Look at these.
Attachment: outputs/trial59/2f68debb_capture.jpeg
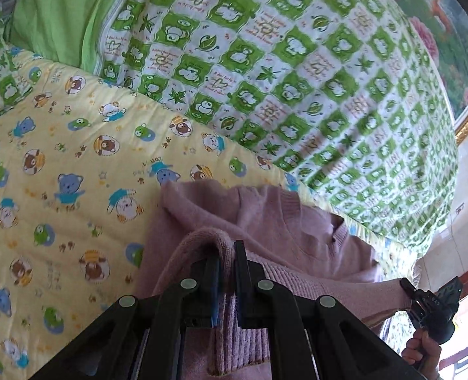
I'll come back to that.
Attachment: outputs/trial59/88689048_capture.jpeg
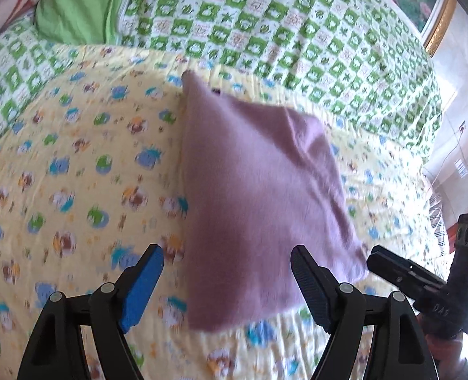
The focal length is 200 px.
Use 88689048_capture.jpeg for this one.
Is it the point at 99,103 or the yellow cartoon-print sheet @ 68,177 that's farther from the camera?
point at 99,103

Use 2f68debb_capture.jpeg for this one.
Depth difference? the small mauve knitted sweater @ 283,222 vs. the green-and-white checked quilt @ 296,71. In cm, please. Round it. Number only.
5

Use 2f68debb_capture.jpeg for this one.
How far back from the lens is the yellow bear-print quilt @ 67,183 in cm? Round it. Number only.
15

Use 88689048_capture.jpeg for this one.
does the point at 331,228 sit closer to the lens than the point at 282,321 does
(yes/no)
No.

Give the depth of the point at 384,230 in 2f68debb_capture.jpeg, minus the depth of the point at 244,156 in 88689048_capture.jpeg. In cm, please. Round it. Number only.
24

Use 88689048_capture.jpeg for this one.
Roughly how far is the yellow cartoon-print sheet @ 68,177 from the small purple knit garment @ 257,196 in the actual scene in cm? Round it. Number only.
24

